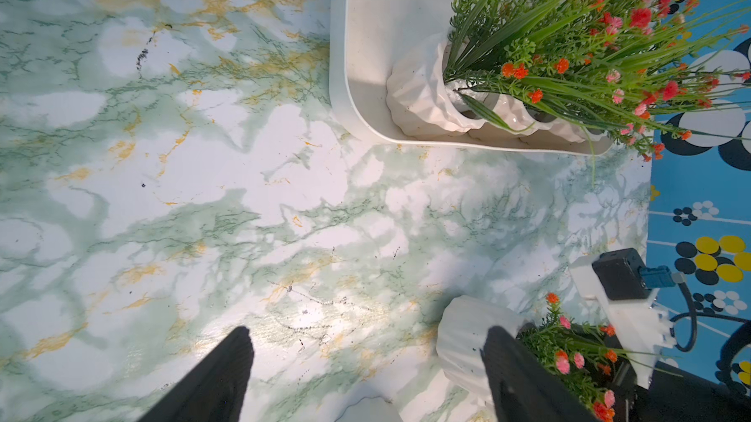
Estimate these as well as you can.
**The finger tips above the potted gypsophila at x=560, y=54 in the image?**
no

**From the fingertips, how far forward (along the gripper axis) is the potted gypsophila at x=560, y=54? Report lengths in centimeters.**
15.9

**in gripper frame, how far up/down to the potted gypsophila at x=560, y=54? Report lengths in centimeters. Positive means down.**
-7.4

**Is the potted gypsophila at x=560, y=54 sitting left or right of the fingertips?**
right

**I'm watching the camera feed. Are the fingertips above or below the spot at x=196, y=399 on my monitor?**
above

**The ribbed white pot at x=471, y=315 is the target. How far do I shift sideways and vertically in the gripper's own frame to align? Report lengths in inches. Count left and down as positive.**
[-4.9, 7.1]

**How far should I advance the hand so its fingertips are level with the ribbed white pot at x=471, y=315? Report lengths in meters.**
0.158

